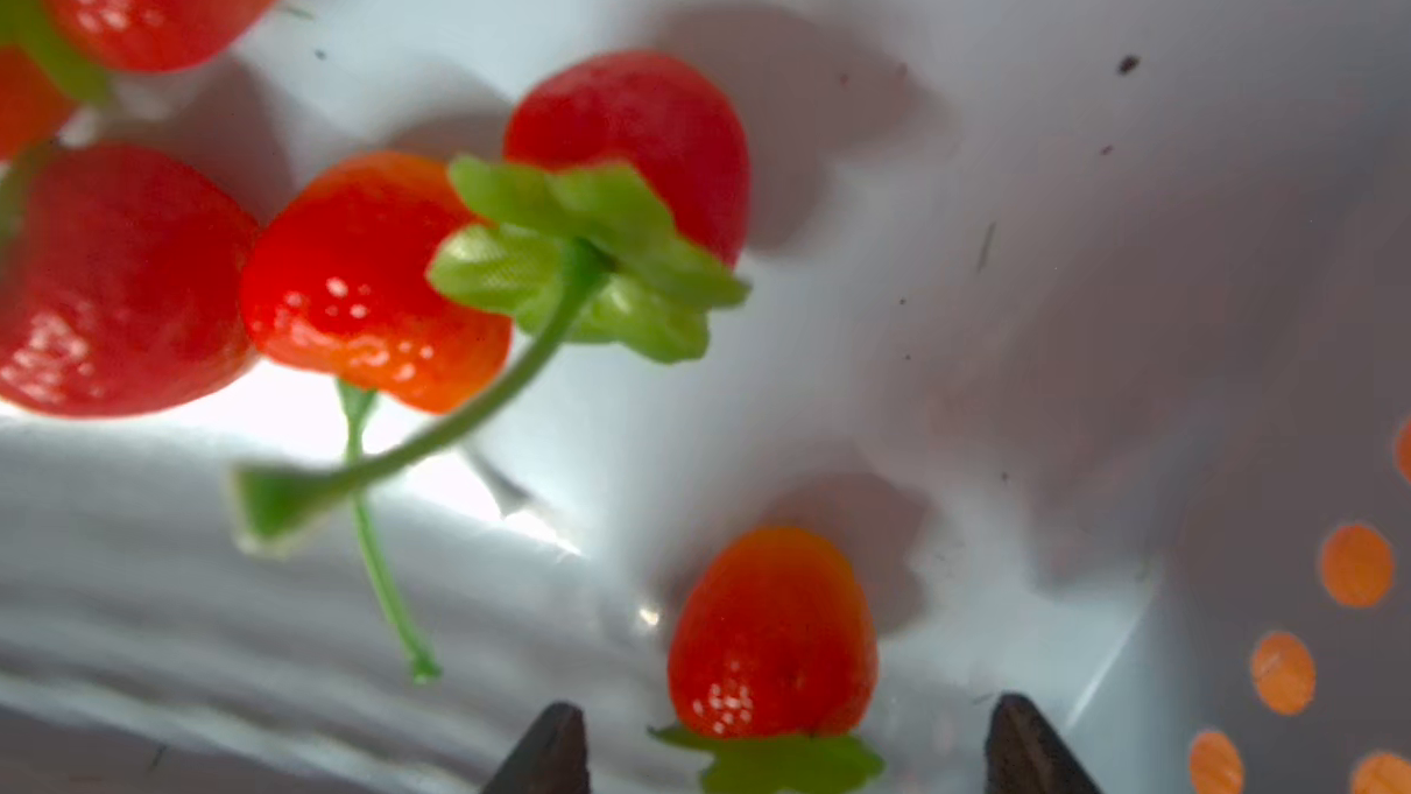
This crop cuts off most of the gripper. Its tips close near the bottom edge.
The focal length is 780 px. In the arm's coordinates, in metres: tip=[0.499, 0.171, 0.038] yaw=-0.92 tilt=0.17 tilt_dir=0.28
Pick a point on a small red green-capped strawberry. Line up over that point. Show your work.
Small red green-capped strawberry: at (771, 655)
Going straight down, the gripper lands at: (798, 747)
Error right in the image ≈ -0.003 m
Error up in the image ≈ 0.011 m
Image right, in the arm's axes = (cos(yaw), sin(yaw)) = (cos(-0.92), sin(-0.92)) = (0.606, -0.796)
Image up, in the arm's axes = (-sin(yaw), cos(yaw)) = (0.796, 0.606)
Move = error right × image right + error up × image up = -0.003 × (0.606, -0.796) + 0.011 × (0.796, 0.606) = (0.007, 0.009) m
Target = tip + move = (0.499, 0.171) + (0.007, 0.009) = (0.506, 0.180) m
Length of the move = √(0.007² + 0.009²) = 0.011 m
Already lined up (within 0.02 m)? 0.011 < 0.02, so yes
